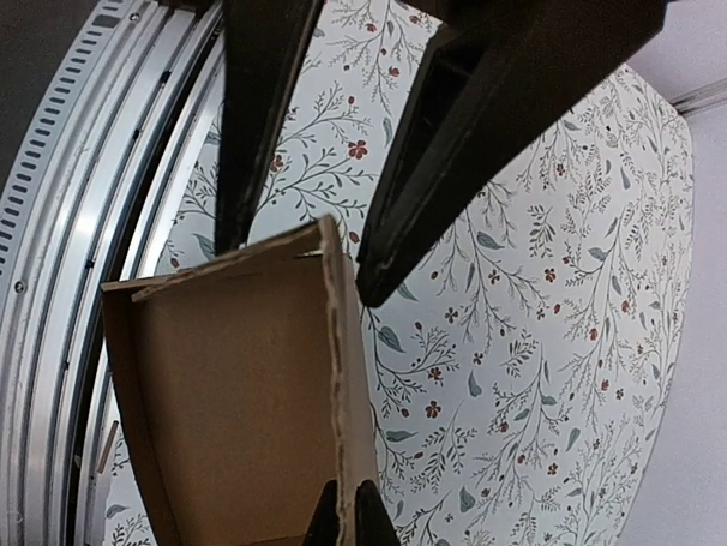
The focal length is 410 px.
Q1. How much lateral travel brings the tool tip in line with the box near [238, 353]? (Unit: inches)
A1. Left 3 inches.

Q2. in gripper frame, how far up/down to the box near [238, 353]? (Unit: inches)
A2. Down 4 inches.

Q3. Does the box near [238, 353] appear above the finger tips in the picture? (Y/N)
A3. Y.

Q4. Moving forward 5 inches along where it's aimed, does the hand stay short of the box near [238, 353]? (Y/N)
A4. Y.

